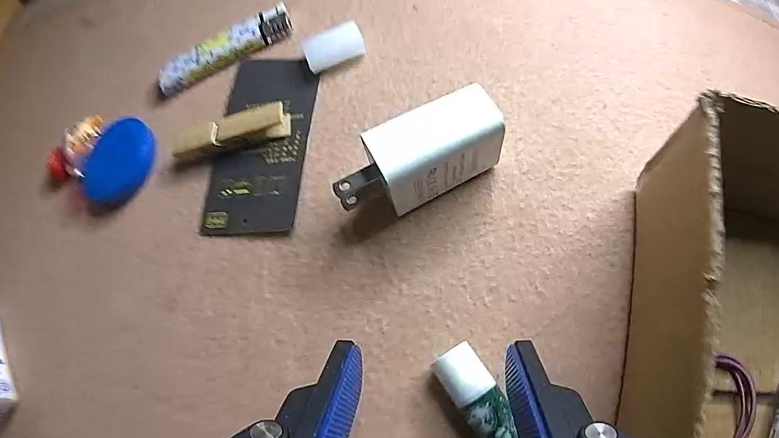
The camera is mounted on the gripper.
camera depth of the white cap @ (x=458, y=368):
13.6 centimetres
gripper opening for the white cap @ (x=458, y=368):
1.5 centimetres
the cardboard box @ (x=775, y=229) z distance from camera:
15.0 centimetres
